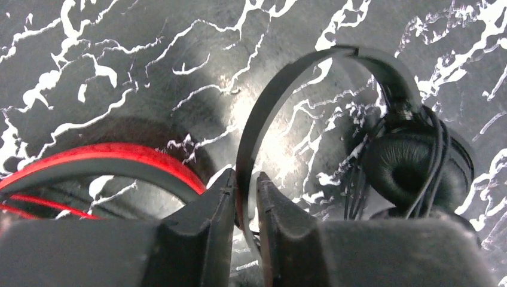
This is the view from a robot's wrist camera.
Operator: How far am I from the black headphones located at [414, 161], measured at the fingertips?
Robot: around 0.109 meters
